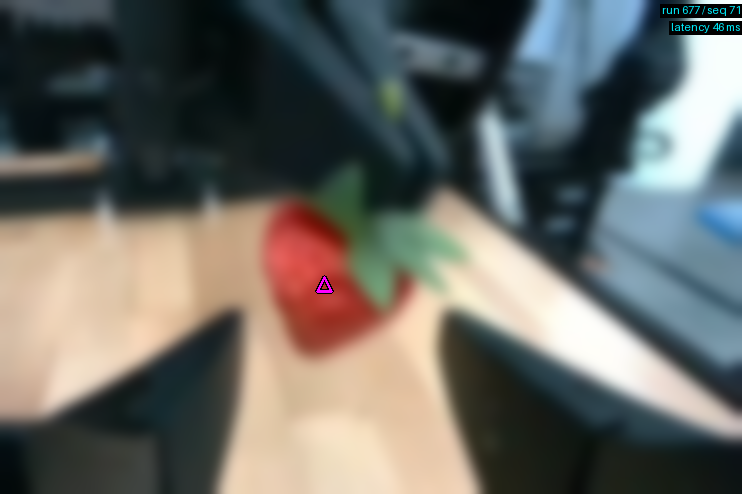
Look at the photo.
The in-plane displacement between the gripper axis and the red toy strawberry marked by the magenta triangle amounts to one centimetre left and two centimetres up.
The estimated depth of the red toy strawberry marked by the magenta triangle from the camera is nine centimetres.
